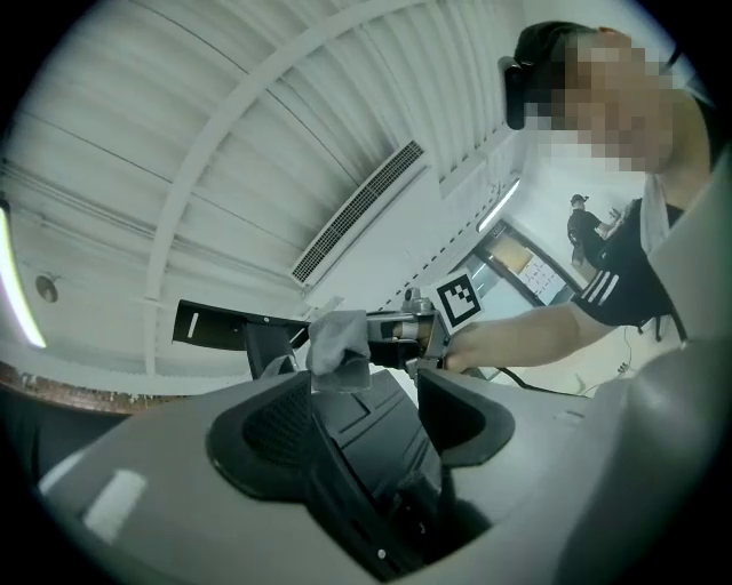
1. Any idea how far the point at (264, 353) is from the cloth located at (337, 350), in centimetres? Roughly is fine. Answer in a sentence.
From the point at (264, 353) to the cloth located at (337, 350) it is 11 centimetres.
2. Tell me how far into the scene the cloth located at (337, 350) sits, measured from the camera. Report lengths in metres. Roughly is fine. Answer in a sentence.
The cloth located at (337, 350) sits 0.17 metres from the camera.
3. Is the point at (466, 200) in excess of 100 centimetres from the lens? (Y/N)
Y
